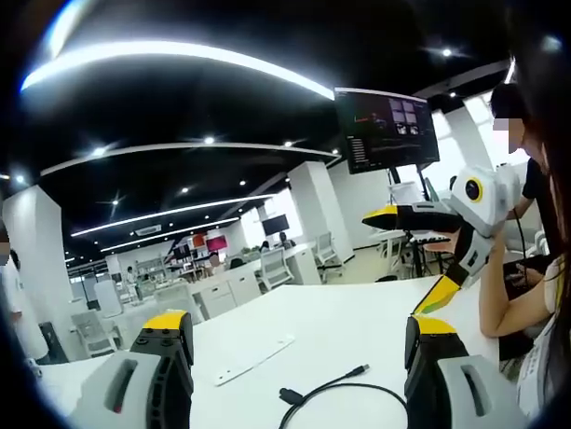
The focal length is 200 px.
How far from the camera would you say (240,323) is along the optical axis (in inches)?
30.15

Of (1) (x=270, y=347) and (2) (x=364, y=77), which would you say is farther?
(2) (x=364, y=77)

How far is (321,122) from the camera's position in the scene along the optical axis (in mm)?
3338

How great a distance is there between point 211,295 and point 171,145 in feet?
6.818

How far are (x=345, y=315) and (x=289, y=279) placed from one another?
237.5 centimetres

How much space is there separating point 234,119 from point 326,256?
9.241 ft

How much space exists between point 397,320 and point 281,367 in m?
0.339

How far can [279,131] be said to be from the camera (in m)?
3.296

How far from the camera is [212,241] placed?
4.958 meters

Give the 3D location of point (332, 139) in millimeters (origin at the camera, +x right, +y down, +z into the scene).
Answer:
(1005, -1656, 4024)

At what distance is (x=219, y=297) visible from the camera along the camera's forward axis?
216.1 cm

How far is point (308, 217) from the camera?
14.738 ft

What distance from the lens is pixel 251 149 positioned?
11.930 feet

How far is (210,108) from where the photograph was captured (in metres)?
2.262

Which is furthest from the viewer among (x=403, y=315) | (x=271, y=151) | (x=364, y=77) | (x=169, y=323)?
(x=271, y=151)

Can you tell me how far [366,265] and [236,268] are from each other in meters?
2.454

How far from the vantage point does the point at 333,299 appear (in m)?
0.745

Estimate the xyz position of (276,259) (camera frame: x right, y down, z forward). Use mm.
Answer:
(-137, 653, 2799)

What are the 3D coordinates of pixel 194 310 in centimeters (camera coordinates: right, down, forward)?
(-101.4, 102.7, 180.4)

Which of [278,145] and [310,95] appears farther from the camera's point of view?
[278,145]

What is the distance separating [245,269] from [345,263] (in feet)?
7.657

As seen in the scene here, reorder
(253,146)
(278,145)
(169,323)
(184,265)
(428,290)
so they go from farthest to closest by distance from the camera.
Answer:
(184,265), (278,145), (253,146), (428,290), (169,323)
